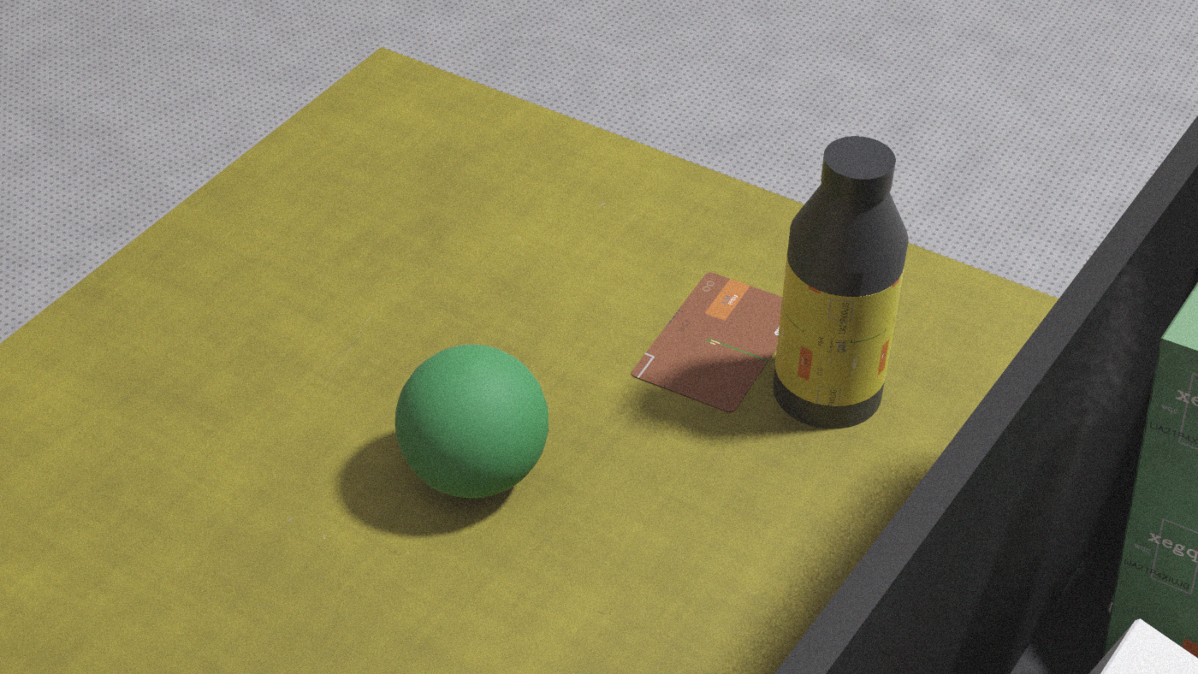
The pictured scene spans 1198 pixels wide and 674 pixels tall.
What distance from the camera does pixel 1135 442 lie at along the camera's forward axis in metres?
0.727

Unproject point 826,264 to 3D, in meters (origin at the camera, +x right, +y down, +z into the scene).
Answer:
(0.096, -0.031, 0.734)

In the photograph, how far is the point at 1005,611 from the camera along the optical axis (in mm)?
622

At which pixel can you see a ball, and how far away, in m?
(471, 421), 0.718 m

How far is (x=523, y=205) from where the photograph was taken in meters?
0.916

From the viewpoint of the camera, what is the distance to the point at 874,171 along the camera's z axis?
2.349 ft

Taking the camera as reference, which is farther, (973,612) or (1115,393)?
(1115,393)

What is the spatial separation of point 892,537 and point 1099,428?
20.1cm

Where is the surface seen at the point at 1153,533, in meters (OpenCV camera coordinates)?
(0.183, 0.065, 0.572)

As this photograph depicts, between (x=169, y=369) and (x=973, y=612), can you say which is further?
(x=169, y=369)

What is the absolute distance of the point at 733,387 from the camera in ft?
2.675

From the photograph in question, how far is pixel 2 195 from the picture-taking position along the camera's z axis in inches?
85.93

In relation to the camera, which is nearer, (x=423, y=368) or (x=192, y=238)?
(x=423, y=368)

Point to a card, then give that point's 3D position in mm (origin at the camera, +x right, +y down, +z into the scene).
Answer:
[714, 343], at (56, 3, 837)

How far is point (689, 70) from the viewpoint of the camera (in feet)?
7.879

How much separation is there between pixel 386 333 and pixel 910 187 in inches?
57.93

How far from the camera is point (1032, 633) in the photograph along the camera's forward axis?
700 millimetres

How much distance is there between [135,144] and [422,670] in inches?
66.95

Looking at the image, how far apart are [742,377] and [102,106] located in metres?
1.707
